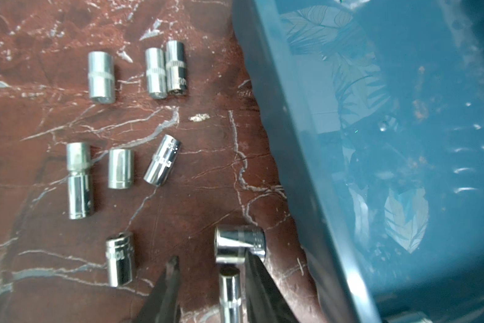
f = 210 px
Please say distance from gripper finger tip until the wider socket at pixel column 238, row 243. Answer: Something like 2.0 centimeters.
